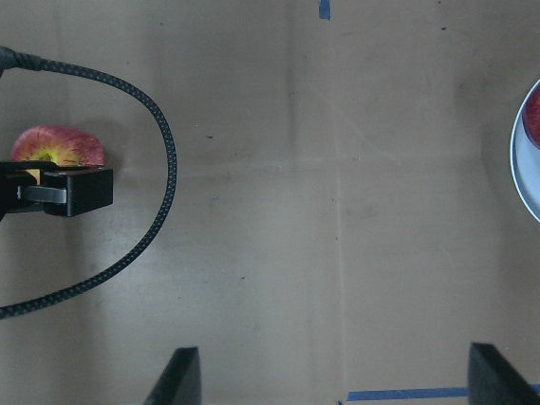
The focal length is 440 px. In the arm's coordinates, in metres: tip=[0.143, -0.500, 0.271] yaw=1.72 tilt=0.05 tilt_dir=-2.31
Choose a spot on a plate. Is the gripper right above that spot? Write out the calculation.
Plate: pixel (536, 171)
Spot straight below the gripper: (321, 242)
Offset right in the picture ≈ 0.199 m
Offset up in the picture ≈ 0.066 m
Picture right, in the arm's axes = (cos(yaw), sin(yaw)) = (cos(1.72), sin(1.72)) = (-0.149, 0.989)
Picture up, in the arm's axes = (-sin(yaw), cos(yaw)) = (-0.989, -0.149)
Move = offset right × picture right + offset up × picture up = 0.199 × (-0.149, 0.989) + 0.066 × (-0.989, -0.149) = (-0.095, 0.187) m
New position = tip + move = (0.143, -0.500) + (-0.095, 0.187) = (0.048, -0.313) m
Distance to move = √((-0.095)² + 0.187²) = 0.210 m
Lined up (within 0.02 m)? 0.210 ≥ 0.02, so no
